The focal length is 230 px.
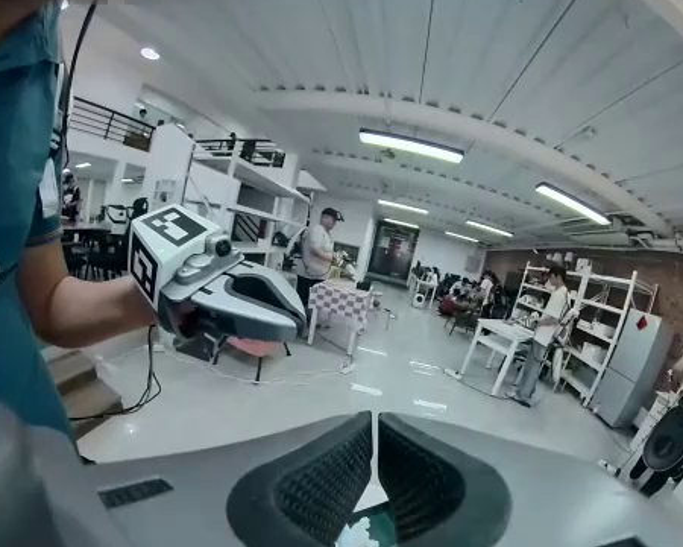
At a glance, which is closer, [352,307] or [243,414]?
[243,414]

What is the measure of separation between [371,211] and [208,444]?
604.4cm

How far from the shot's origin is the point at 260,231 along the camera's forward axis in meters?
8.102

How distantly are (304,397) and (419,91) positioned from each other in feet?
11.441

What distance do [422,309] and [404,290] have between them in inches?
31.41

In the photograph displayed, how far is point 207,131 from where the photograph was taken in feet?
28.345

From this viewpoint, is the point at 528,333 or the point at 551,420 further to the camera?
the point at 528,333

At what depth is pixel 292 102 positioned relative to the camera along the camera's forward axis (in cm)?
278.2

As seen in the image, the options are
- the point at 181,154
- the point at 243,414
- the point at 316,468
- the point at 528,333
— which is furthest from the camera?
the point at 181,154

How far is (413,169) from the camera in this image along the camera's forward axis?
14.688 feet

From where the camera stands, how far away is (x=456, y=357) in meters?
3.529

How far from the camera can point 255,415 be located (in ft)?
5.482

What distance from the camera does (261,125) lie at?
353.6 cm

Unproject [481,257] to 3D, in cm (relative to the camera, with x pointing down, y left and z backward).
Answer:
(-53.9, -403.1, -585.8)

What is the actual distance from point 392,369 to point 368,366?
34.4cm

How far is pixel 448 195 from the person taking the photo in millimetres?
5055

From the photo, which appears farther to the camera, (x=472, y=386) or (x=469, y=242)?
(x=469, y=242)

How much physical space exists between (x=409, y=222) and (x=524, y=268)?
3719 mm

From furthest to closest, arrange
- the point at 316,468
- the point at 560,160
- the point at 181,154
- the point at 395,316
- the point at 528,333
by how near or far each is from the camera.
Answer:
the point at 181,154 → the point at 395,316 → the point at 528,333 → the point at 560,160 → the point at 316,468

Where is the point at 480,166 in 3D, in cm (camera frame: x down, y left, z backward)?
(-190.5, -230.4, -332.6)

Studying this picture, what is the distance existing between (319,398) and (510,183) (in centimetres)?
460.6

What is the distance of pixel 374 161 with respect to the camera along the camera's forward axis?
4730 mm

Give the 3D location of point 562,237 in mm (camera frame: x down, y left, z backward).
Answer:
(-1108, -5662, -4329)
